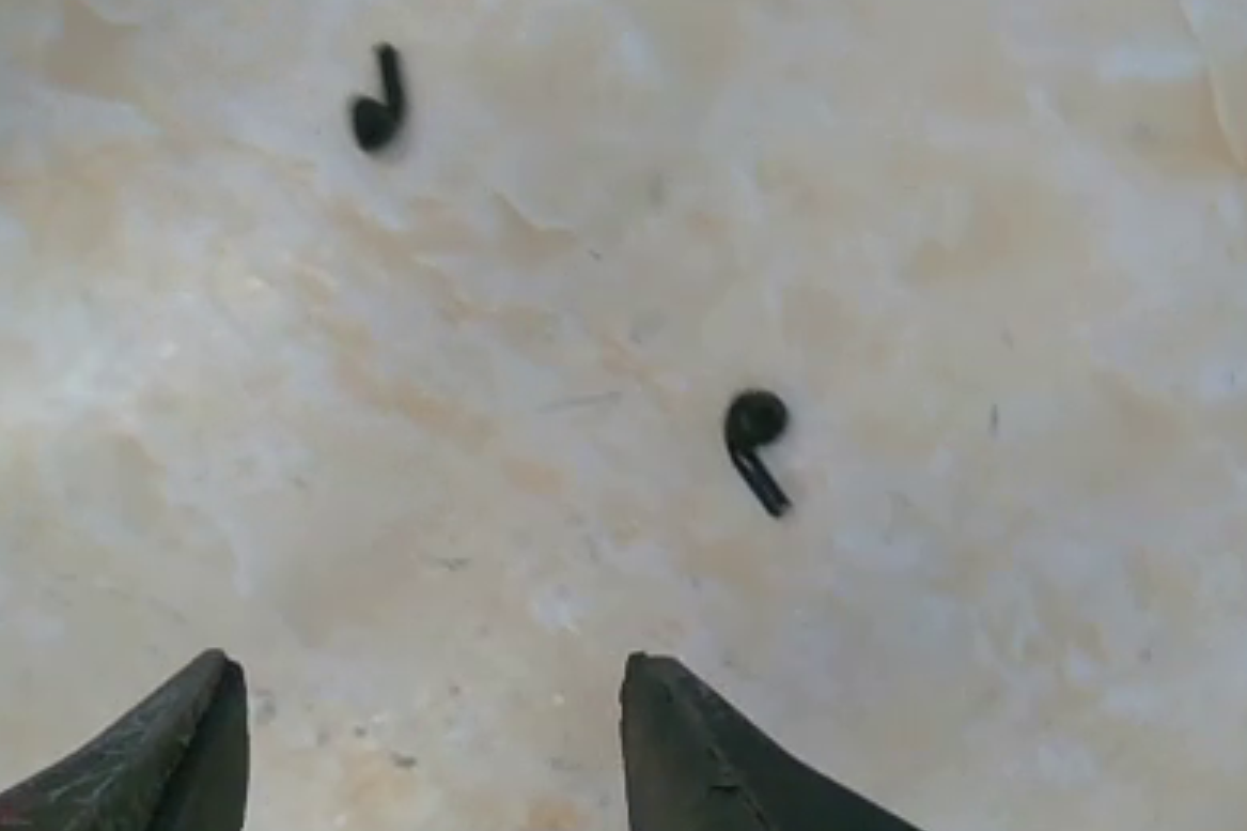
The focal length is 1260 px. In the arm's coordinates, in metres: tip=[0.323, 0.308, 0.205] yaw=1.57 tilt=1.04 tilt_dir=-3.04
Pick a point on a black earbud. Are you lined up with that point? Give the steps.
Black earbud: at (754, 421)
Spot straight below the gripper: (572, 695)
Error right in the picture ~ 0.048 m
Error up in the picture ~ 0.069 m
Picture right, in the arm's axes = (cos(yaw), sin(yaw)) = (cos(1.57), sin(1.57)) = (0.001, 1.000)
Picture up, in the arm's axes = (-sin(yaw), cos(yaw)) = (-1.000, 0.001)
Move = error right * picture right + error up * picture up = 0.048 * (0.001, 1.000) + 0.069 * (-1.000, 0.001) = (-0.069, 0.048) m
Target = tip + move = (0.323, 0.308) + (-0.069, 0.048) = (0.254, 0.356) m
Length of the move = sqrt((-0.069)**2 + 0.048**2) = 0.084 m
Lined up (within 0.02 m)? 0.084 >= 0.02, so no
